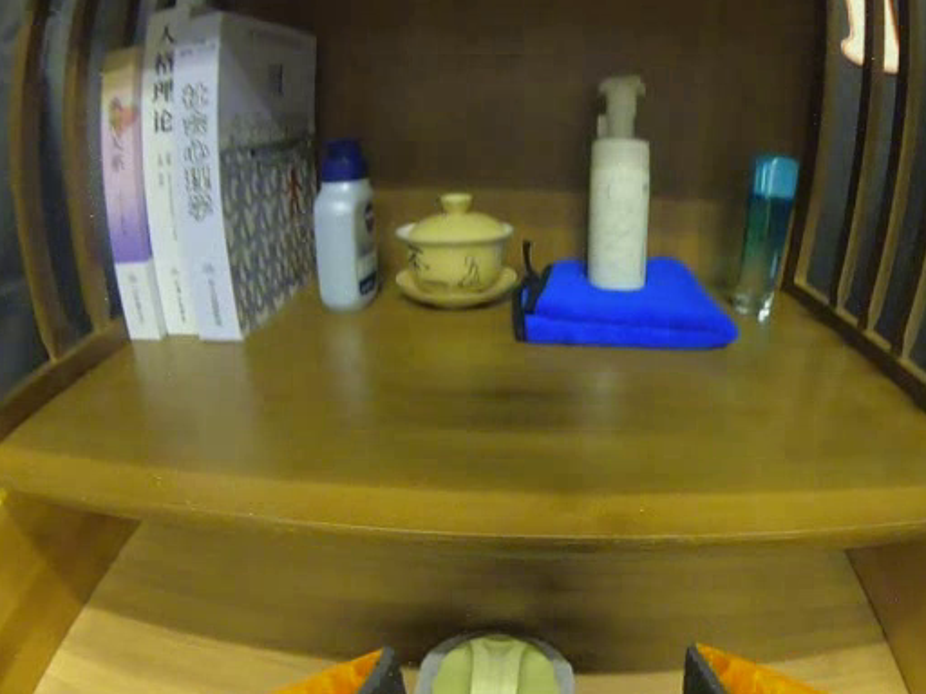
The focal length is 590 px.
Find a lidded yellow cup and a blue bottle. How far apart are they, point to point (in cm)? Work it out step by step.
Lidded yellow cup: pixel (456, 248), depth: about 37.1 cm
Blue bottle: pixel (765, 228), depth: about 39.5 cm
Gap in the image plane: about 22.3 cm
Depth gap = 39.5 - 37.1 = 2.4 cm
Total distance = sqrt(gap in the image plane^2 + depth gap^2) = sqrt(22.3^2 + 2.4^2) = 22.4 cm
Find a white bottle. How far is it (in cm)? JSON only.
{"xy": [346, 228], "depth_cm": 36.2}
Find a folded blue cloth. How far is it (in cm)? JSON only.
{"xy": [628, 306], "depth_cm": 37.3}
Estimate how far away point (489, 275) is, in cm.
39.9
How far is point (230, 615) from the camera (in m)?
0.286
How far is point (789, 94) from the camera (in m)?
0.413
